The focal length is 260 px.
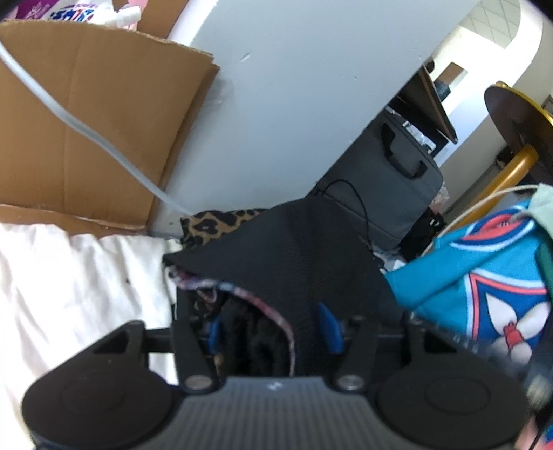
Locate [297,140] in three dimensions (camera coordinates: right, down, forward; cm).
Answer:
(2.3, -9.0, 27.1)

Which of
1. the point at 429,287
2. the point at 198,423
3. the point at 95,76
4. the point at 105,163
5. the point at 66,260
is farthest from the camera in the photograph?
the point at 429,287

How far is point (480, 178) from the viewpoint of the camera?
1.73 metres

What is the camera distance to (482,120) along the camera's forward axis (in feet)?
4.23

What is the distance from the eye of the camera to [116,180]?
0.23m

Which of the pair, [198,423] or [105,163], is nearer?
[198,423]

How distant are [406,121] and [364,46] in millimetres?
475

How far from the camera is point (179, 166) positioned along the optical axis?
0.828 ft

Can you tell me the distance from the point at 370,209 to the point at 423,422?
0.60m

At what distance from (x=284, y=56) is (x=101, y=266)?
0.25 metres

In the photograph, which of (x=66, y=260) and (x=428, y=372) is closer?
(x=428, y=372)

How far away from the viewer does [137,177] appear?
8.48 inches

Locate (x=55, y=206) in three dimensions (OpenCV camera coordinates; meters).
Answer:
(-0.251, -0.029, 0.220)

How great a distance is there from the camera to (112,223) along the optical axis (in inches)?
10.09

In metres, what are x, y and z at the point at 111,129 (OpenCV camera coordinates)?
(-0.144, -0.087, 0.187)

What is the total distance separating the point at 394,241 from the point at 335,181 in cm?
26.8

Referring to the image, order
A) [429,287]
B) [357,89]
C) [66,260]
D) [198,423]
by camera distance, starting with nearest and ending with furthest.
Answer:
1. [198,423]
2. [66,260]
3. [357,89]
4. [429,287]

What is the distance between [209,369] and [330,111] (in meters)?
0.26

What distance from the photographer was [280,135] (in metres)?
0.26

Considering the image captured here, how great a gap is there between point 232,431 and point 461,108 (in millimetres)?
2110

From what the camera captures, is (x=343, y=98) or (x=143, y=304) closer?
(x=143, y=304)

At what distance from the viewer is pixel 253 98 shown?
225 mm

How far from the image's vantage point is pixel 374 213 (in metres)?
0.61
